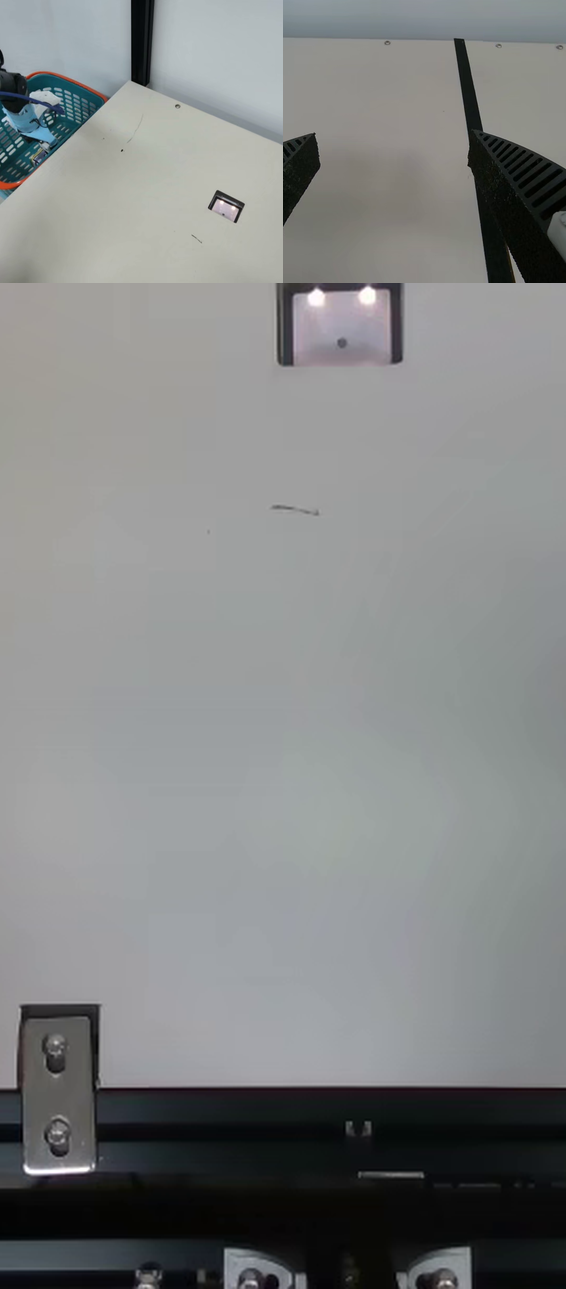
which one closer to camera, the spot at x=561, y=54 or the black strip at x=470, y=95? The black strip at x=470, y=95.
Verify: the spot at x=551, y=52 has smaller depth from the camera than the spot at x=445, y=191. No.
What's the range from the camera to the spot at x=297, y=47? 0.499 m.
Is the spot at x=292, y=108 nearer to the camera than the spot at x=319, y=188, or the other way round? The spot at x=319, y=188.
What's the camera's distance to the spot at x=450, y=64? 0.489 m.
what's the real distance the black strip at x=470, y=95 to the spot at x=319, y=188 0.300 m.
